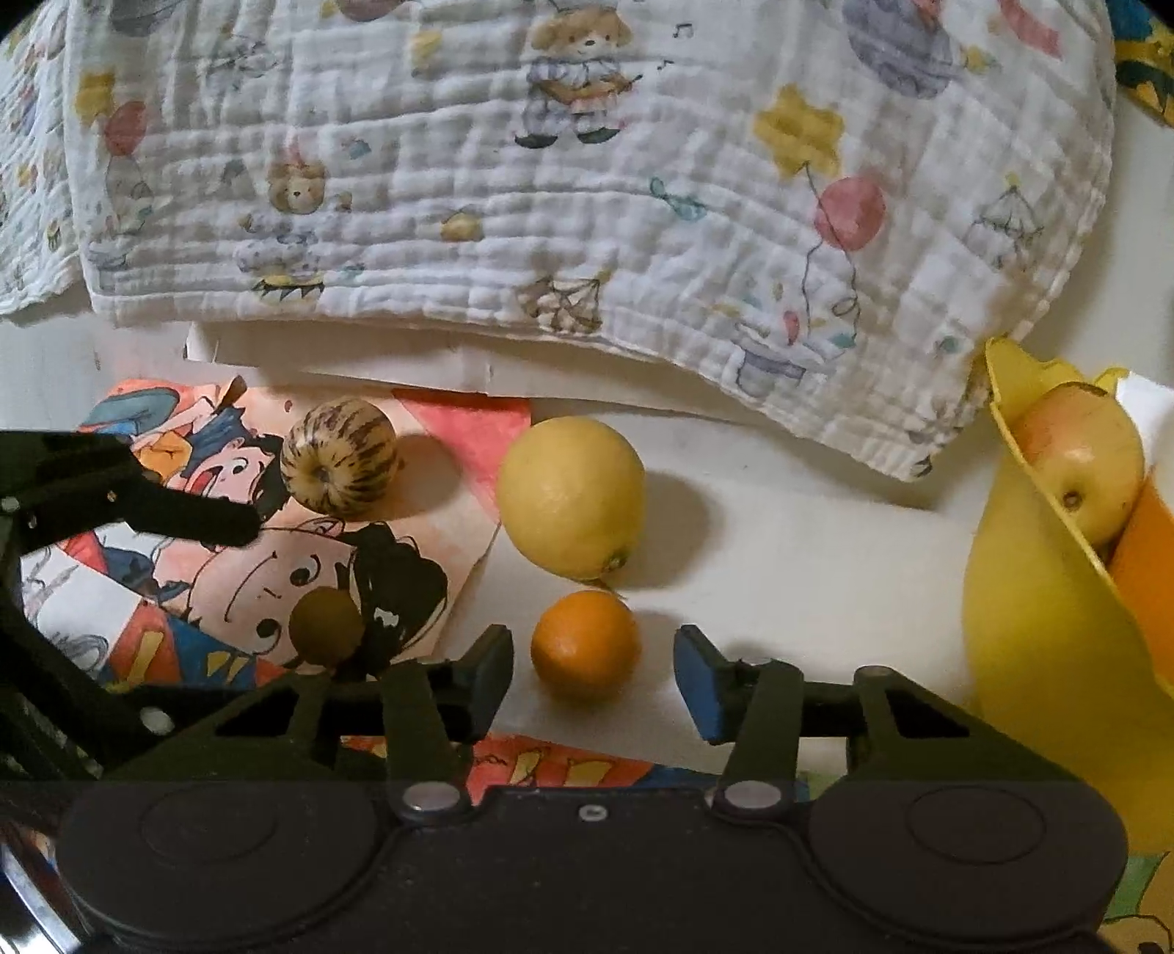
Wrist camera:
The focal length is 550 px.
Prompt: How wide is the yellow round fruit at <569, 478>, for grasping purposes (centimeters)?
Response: Just about 5.3 centimeters.

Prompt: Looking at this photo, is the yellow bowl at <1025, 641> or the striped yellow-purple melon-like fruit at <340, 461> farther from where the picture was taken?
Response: My answer is the striped yellow-purple melon-like fruit.

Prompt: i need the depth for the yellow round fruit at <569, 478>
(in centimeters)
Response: 18.1 centimeters or so.

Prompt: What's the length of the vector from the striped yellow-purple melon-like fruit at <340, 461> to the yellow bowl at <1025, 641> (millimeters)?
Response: approx 248 millimeters

